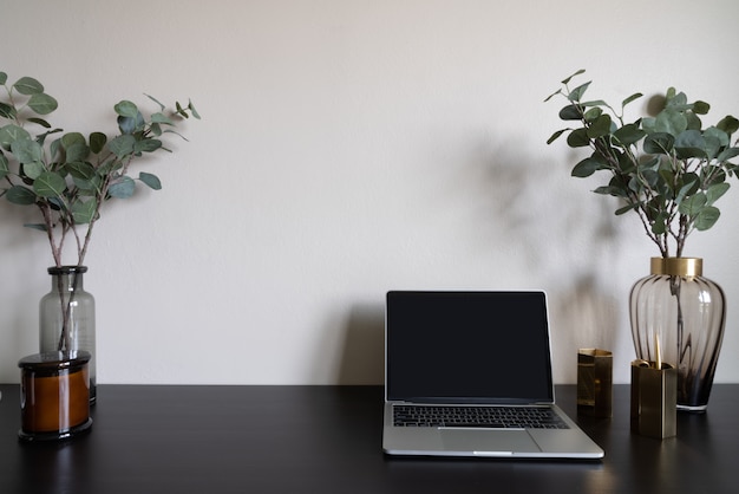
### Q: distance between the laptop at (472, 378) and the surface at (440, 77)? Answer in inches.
20.0 in

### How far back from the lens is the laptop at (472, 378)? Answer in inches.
36.9 in

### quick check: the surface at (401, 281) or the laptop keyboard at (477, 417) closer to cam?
the laptop keyboard at (477, 417)

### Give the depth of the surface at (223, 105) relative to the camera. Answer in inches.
41.5 in

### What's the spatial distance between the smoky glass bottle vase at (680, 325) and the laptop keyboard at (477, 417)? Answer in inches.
13.8 in

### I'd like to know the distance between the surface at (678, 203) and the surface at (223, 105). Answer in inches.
29.6 in

